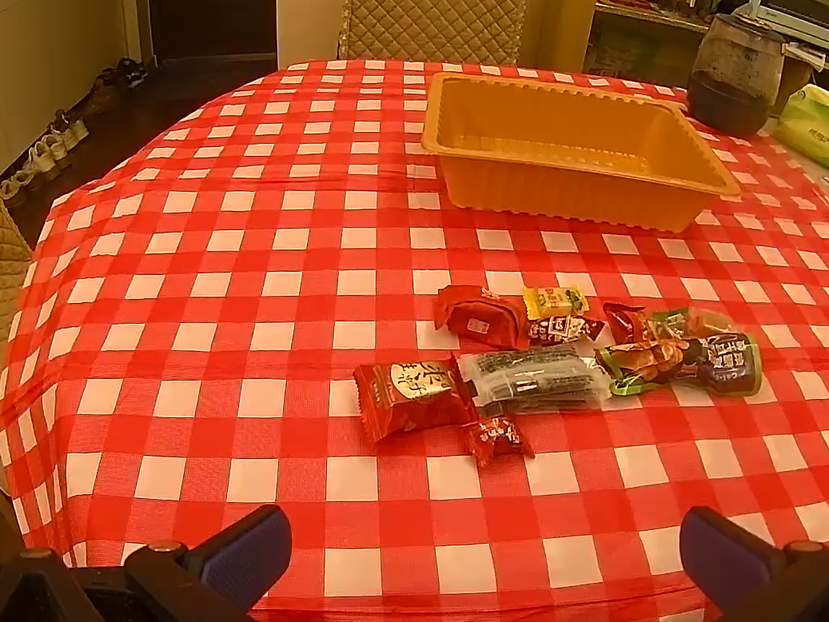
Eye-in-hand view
How long is the red snack packet near column 406, row 396, as best you can tell?
Options: 0.055 m | 0.031 m | 0.173 m | 0.098 m
0.055 m
What's the depth to the red snack packet near column 406, row 396?
Options: 0.653 m | 0.154 m | 0.075 m | 0.317 m
0.317 m
Depth of the orange tray from the viewer?
Options: 0.164 m | 0.315 m | 0.086 m | 0.605 m
0.605 m
I'm wondering whether the red snack packet near column 406, row 396 is less wide than 0.02 m.
Options: No | Yes
No
How long would a straight line from the red checkered cloth near column 206, row 298 to the red snack packet near column 406, row 396 be?
Options: 0.341 m | 0.188 m
0.188 m
